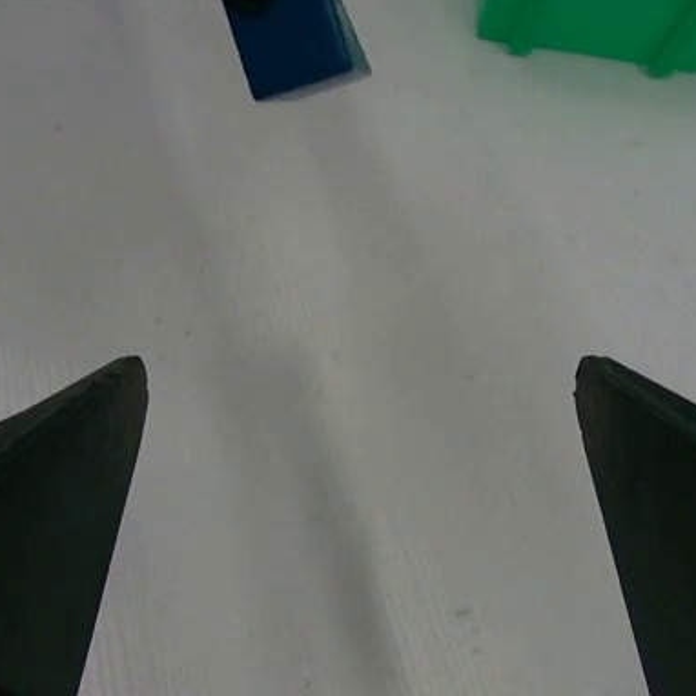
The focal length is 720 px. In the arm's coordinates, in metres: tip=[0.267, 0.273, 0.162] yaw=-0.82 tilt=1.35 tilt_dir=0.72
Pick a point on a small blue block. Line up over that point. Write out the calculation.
Small blue block: at (297, 44)
Spot straight below the gripper: (308, 497)
Gap right in the image: about -0.018 m
Gap up in the image: about 0.100 m
Image right, in the arm's axes = (cos(yaw), sin(yaw)) = (cos(-0.82), sin(-0.82)) = (0.682, -0.731)
Image up, in the arm's axes = (-sin(yaw), cos(yaw)) = (0.731, 0.682)
Move = gap right * image right + gap up * image up = -0.018 * (0.682, -0.731) + 0.100 * (0.731, 0.682) = (0.061, 0.081) m
New position = tip + move = (0.267, 0.273) + (0.061, 0.081) = (0.328, 0.354) m
Distance to move = sqrt(0.061^2 + 0.081^2) = 0.101 m
Lined up to begin with (within 0.02 m)? 0.101 >= 0.02, so no
